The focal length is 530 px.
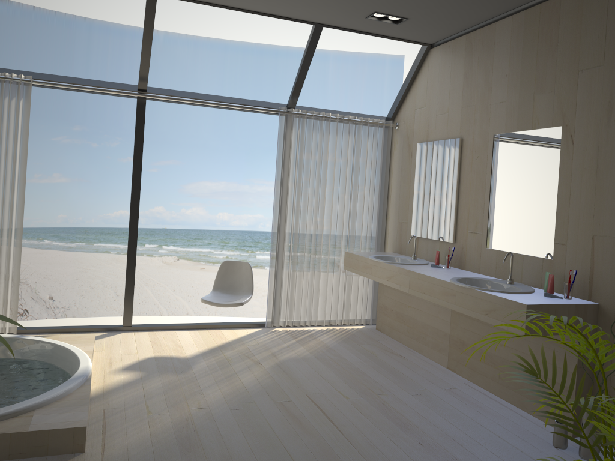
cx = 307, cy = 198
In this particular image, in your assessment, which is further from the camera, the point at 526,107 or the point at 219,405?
the point at 526,107

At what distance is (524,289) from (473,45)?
2.05 metres

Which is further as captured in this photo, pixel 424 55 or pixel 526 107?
pixel 424 55

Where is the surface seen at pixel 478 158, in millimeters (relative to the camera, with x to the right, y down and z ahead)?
(1347, -319, 4191)

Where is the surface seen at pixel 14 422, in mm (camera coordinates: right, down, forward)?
(-1392, 1064, 2528)

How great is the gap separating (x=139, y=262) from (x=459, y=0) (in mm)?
12557

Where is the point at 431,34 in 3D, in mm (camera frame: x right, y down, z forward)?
(1075, -1423, 4608)

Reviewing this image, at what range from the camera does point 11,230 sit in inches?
166

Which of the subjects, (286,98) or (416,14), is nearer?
(416,14)

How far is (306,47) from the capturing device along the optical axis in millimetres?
4700

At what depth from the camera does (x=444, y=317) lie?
4.26m

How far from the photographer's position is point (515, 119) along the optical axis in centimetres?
383

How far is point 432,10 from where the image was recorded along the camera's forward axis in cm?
403

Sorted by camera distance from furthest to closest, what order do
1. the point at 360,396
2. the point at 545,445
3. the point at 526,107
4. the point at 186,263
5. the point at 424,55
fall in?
1. the point at 186,263
2. the point at 424,55
3. the point at 526,107
4. the point at 360,396
5. the point at 545,445

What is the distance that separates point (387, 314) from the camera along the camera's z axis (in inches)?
202

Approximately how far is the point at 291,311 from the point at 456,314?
1.64 meters

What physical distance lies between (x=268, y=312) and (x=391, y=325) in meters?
1.17

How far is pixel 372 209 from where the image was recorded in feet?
17.5

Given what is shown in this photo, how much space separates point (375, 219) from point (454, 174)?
1.16 meters

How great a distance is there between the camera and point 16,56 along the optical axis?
13.0 metres

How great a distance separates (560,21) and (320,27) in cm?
190

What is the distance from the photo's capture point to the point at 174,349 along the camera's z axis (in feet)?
13.9

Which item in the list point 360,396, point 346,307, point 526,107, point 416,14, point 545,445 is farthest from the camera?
point 346,307
